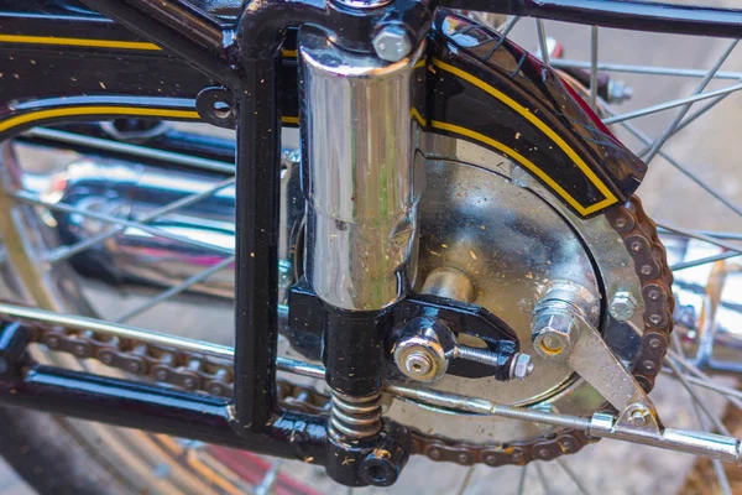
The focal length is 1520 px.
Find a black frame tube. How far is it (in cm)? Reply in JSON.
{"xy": [257, 248], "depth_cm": 76.9}
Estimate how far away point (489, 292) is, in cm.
83.2
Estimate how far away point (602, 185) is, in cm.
75.5
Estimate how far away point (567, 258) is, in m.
0.80
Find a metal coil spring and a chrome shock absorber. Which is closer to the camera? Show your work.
Metal coil spring: at (355, 416), depth ~ 81.4 cm
Chrome shock absorber: at (359, 230), depth ~ 72.0 cm
Compare the depths: 72.0 < 81.4
Answer: chrome shock absorber
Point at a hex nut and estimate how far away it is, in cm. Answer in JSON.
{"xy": [421, 358], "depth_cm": 76.8}
